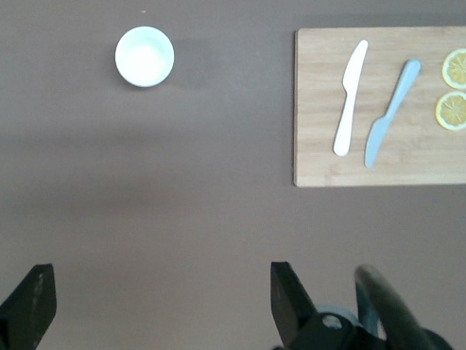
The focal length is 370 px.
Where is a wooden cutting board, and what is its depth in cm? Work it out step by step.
Position in the image: (421, 152)
Opposite edges: (390, 27), (390, 184)
Size in pixels = 184 − 27 = 157 px
Real size ≈ 23.6 cm
Depth = focal length × real size ÷ size in pixels = 370 × 23.6 ÷ 157 = 55.6 cm
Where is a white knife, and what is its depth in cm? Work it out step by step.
Position in the image: (355, 62)
Opposite edges: (338, 155), (358, 43)
Size in pixels = √((358 − 338)² + (155 − 43)²) = 114 px
Real size ≈ 16.8 cm
Depth = focal length × real size ÷ size in pixels = 370 × 16.8 ÷ 114 = 54.5 cm
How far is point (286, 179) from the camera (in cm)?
56.9
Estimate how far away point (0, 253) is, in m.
0.580
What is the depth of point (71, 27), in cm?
54.8
